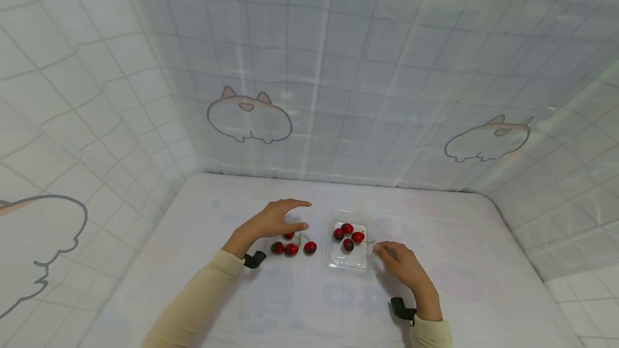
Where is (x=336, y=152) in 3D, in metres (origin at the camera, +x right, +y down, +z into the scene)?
(0.051, -0.068, 0.628)

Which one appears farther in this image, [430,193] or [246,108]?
[430,193]

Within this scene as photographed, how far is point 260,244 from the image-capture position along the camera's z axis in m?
0.590

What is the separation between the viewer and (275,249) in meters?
0.567

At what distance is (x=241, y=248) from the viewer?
0.423 meters

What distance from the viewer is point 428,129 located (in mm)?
548

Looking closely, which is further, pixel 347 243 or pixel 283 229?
pixel 347 243

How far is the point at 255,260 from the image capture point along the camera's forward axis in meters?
0.470

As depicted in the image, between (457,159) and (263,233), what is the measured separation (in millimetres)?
561

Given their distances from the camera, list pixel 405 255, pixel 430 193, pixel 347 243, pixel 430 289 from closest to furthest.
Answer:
pixel 430 289, pixel 405 255, pixel 347 243, pixel 430 193

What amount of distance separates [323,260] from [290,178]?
0.306 metres

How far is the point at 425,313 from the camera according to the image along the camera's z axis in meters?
0.423

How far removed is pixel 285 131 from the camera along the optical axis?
58.1 cm

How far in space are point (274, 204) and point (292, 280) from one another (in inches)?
7.87

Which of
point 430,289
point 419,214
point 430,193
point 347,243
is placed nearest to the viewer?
point 430,289

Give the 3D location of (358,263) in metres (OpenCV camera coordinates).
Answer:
(0.104, 0.250, 0.572)

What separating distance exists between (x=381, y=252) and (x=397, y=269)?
0.054 meters

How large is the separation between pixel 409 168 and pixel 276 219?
44.5 cm

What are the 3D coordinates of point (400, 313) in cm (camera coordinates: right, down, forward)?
(16.9, 31.7, 45.9)

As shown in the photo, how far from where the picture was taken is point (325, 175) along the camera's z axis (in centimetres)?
72.9

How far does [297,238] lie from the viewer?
60.0cm

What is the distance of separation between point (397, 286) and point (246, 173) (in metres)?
0.565

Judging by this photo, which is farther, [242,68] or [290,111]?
[290,111]
